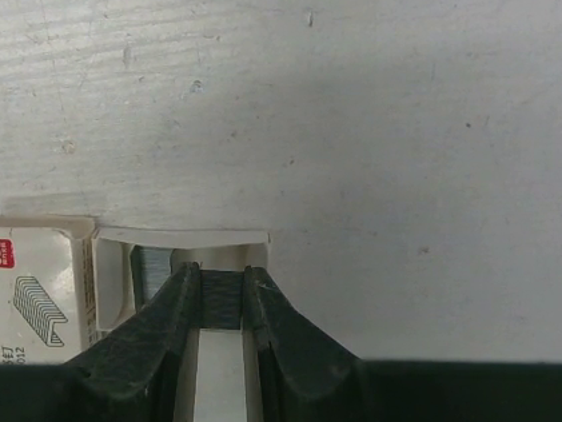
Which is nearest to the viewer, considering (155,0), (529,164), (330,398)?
(330,398)

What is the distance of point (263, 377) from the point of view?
0.252ft

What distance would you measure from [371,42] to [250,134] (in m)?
0.04

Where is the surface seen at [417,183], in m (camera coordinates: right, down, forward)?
(0.042, -0.009, 0.169)

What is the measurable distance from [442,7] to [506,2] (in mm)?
19

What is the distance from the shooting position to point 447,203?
0.17 metres

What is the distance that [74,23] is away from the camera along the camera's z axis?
0.15 metres

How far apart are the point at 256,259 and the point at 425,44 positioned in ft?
0.27

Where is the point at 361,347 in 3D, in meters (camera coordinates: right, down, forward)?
(0.027, 0.046, 0.180)

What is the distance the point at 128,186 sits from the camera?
0.16m

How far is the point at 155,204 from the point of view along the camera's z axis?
0.16 meters

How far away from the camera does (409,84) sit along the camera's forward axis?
16.2cm

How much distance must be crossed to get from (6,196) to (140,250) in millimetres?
45

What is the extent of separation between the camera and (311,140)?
0.16 m

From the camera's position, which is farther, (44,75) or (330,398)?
(44,75)

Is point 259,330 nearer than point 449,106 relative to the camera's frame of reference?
Yes

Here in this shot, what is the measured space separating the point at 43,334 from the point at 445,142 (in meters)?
0.14

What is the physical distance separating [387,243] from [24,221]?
113mm

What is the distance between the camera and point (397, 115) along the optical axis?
16.4 centimetres

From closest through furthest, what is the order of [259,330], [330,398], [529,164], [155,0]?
[330,398], [259,330], [155,0], [529,164]

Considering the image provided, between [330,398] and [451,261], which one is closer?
[330,398]

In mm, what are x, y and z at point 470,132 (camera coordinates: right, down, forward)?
(58, -24, 168)

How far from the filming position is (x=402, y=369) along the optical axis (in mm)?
35
